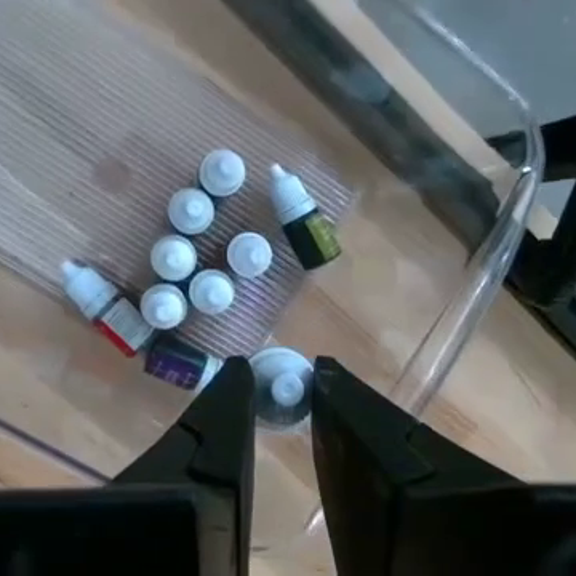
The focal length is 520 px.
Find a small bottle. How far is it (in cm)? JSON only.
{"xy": [311, 234], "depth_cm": 22.5}
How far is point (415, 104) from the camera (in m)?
0.234
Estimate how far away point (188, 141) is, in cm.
23.4
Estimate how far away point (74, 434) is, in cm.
23.7
